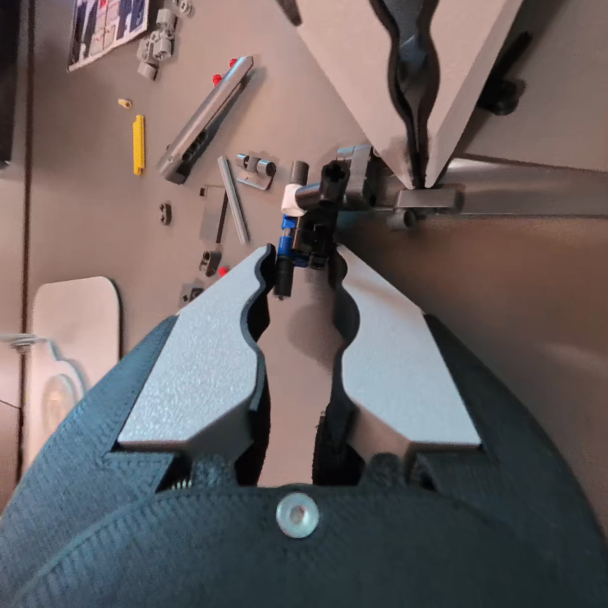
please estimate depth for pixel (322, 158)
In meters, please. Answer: 0.155 meters
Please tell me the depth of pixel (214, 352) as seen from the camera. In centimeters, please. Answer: 8.3 centimeters
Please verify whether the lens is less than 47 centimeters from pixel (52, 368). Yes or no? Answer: yes
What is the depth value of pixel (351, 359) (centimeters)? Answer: 8.1 centimeters
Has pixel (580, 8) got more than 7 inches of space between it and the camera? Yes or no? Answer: no
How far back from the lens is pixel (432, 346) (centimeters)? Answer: 8.4 centimeters
